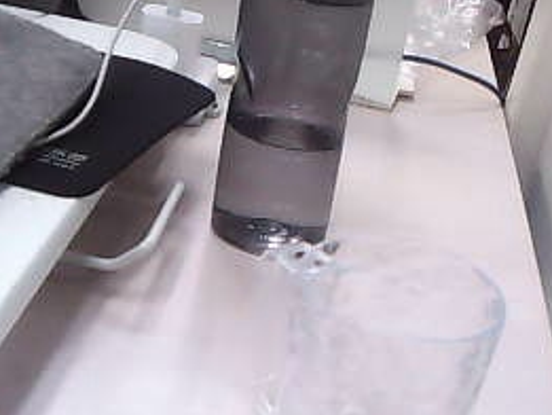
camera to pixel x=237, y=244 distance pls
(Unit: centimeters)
57.0
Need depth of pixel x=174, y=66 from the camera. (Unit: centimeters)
67.4
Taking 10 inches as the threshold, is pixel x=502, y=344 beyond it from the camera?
Yes.
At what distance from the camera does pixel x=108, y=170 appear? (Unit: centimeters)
48.6
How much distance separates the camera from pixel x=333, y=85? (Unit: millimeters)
544
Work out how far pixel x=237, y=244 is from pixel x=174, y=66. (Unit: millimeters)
163
